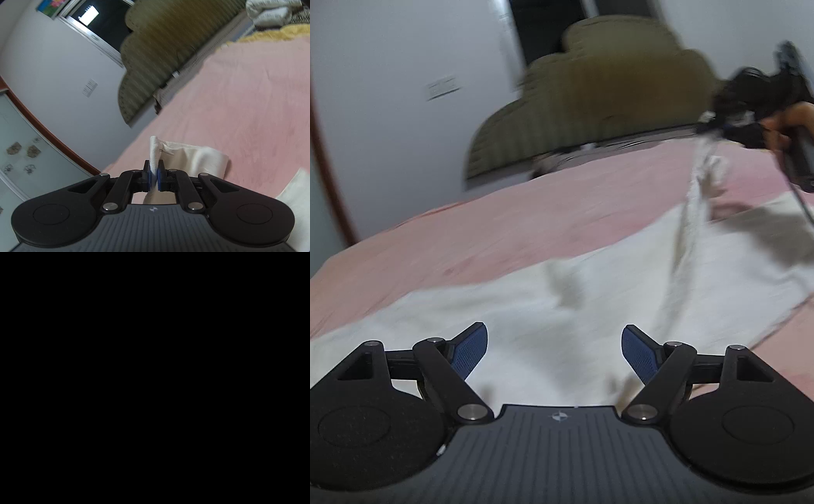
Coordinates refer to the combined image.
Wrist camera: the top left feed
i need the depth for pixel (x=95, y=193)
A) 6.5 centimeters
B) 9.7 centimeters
A)
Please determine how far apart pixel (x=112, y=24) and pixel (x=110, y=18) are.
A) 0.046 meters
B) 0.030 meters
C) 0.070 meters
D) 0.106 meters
C)
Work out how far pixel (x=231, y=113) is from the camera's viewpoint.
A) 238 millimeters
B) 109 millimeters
A)
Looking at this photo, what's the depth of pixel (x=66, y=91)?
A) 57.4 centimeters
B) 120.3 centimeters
B)
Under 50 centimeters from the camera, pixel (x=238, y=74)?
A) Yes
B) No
A)
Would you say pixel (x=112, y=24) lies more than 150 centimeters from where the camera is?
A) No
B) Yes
A)
